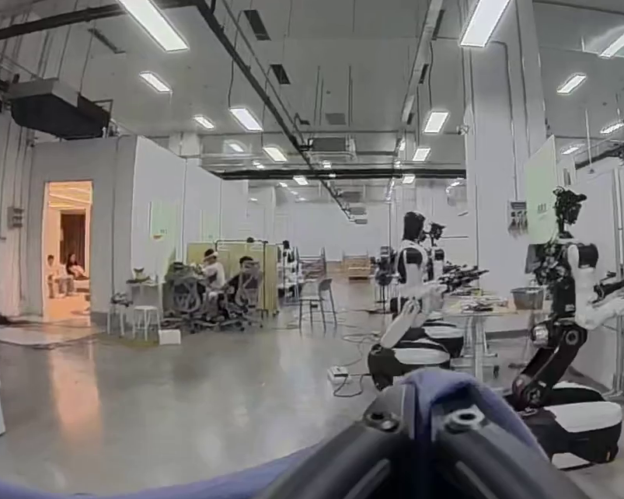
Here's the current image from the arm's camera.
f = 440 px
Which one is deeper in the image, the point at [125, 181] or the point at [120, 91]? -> The point at [120, 91], by depth.
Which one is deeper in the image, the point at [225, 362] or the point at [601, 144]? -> The point at [601, 144], by depth.
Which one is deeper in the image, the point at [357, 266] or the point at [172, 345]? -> The point at [357, 266], by depth.
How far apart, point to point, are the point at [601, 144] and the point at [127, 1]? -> Best guess: 29.3 ft.
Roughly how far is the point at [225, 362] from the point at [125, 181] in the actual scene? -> About 12.1 ft.
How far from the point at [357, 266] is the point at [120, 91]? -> It comes to 19.2 ft.
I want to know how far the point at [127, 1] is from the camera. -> 11.6 ft.
